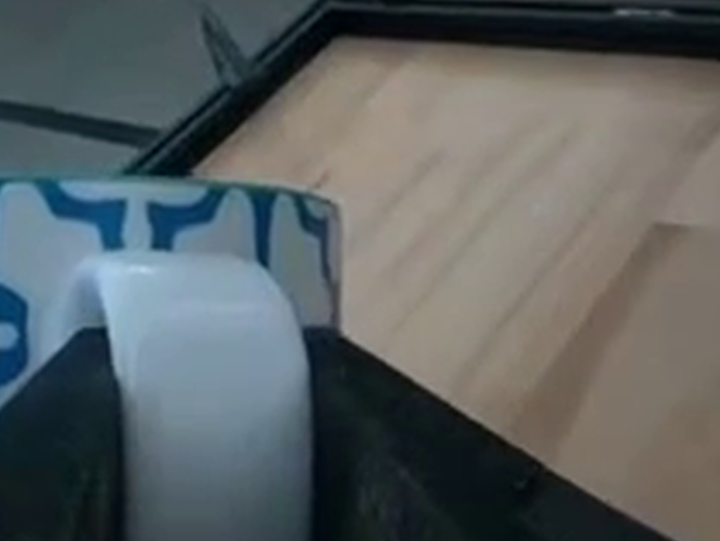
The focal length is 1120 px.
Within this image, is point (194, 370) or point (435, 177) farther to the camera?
point (435, 177)

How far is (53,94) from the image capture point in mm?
2728

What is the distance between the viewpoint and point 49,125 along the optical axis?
102.06 inches

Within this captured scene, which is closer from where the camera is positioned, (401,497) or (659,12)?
(401,497)

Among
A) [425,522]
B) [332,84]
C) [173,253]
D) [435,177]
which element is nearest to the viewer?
[425,522]

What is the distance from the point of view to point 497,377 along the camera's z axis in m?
0.439

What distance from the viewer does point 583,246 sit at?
1.589 feet

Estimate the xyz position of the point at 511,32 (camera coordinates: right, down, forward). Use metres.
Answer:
(0.078, -0.128, 0.622)

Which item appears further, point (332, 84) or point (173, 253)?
point (332, 84)

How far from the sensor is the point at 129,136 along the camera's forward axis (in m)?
2.446

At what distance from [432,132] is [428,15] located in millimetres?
102

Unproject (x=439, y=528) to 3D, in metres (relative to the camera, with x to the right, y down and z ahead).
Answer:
(0.004, 0.016, 0.073)

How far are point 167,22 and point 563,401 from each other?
8.523ft

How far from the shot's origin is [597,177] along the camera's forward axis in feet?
1.692

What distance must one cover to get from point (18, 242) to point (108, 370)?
0.025 metres

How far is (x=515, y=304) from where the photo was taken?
1.530 feet

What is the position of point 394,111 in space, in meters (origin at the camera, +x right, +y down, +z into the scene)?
(0.016, -0.084, 0.602)

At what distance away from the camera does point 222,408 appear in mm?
94

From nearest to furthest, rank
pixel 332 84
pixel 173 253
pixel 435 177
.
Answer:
1. pixel 173 253
2. pixel 435 177
3. pixel 332 84

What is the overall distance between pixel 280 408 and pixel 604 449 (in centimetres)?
32.2

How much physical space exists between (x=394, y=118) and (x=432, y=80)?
0.035 m

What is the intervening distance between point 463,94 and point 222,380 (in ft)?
1.698

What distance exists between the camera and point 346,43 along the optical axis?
26.74 inches
